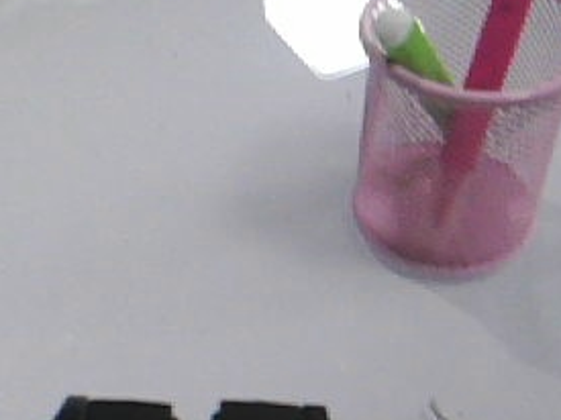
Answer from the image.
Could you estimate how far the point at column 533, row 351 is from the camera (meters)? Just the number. 0.415
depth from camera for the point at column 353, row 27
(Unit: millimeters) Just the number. 575
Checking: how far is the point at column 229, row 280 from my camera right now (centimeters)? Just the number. 44.0
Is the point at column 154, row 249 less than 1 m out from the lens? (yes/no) Yes
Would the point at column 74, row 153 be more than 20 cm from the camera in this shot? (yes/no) Yes
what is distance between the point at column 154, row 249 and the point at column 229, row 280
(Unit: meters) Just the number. 0.039
